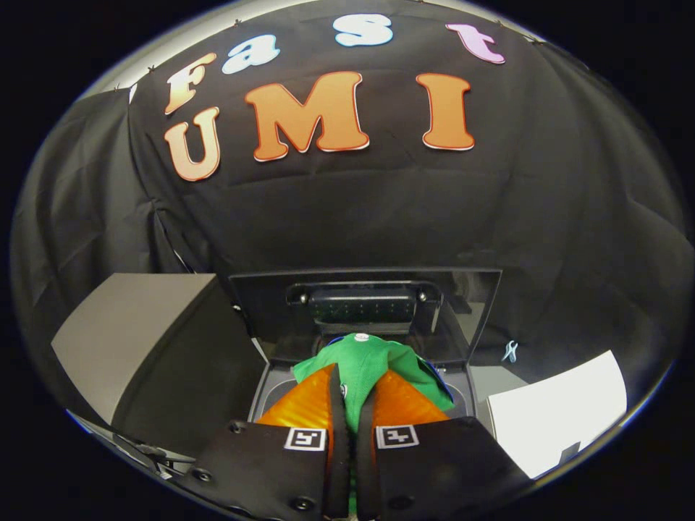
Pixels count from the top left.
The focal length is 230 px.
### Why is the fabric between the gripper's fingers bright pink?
The fabric at the gripper's fingers is green, not pink.

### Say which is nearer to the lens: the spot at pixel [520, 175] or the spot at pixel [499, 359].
Going with the spot at pixel [520, 175].

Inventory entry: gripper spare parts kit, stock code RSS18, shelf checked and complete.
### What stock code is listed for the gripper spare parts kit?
RSS18

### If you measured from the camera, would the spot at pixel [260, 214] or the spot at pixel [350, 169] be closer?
The spot at pixel [350, 169] is nearer.

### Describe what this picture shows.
A fisheye view from a gripper with orange fingers shows green fabric in front of a dark open-lidded object, with a black cloth backdrop and colourful letters behind.

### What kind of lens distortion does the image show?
It has a strong fisheye look, with a curved view and dark corners.

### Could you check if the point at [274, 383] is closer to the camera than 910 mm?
Yes.

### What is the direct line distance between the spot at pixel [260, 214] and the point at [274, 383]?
Just about 637 mm.

